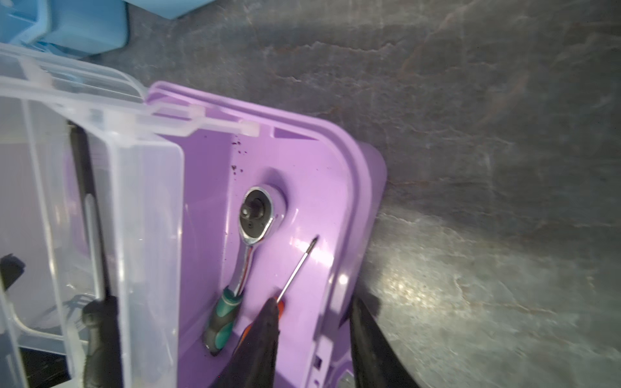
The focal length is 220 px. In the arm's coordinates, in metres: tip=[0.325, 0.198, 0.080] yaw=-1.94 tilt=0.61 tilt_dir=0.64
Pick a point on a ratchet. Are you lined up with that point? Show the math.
Ratchet: at (256, 215)
Where the gripper would land if lowered vertically: (319, 304)
Error right in the image ≈ -0.062 m
Error up in the image ≈ 0.025 m
Image right, in the arm's axes = (cos(yaw), sin(yaw)) = (cos(-1.94), sin(-1.94)) = (-0.361, -0.933)
Image up, in the arm's axes = (-sin(yaw), cos(yaw)) = (0.933, -0.361)
Move = error right * image right + error up * image up = -0.062 * (-0.361, -0.933) + 0.025 * (0.933, -0.361) = (0.046, 0.049) m
New position = tip + move = (0.325, 0.198) + (0.046, 0.049) = (0.371, 0.247) m
Distance to move = sqrt(0.046^2 + 0.049^2) = 0.067 m
Lined up (within 0.02 m)? 0.067 >= 0.02, so no
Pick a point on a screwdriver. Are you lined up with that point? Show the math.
Screwdriver: at (299, 264)
Where the gripper would land if lowered vertically: (319, 304)
Error right in the image ≈ -0.042 m
Error up in the image ≈ -0.012 m, after correcting for the viewing angle (in raw pixels, the point is above the landing spot)
Image right, in the arm's axes = (cos(yaw), sin(yaw)) = (cos(-1.94), sin(-1.94)) = (-0.361, -0.933)
Image up, in the arm's axes = (-sin(yaw), cos(yaw)) = (0.933, -0.361)
Move = error right * image right + error up * image up = -0.042 * (-0.361, -0.933) + (-0.012) * (0.933, -0.361) = (0.004, 0.044) m
New position = tip + move = (0.325, 0.198) + (0.004, 0.044) = (0.329, 0.242) m
Distance to move = sqrt(0.004^2 + 0.044^2) = 0.044 m
Lined up (within 0.02 m)? 0.044 >= 0.02, so no
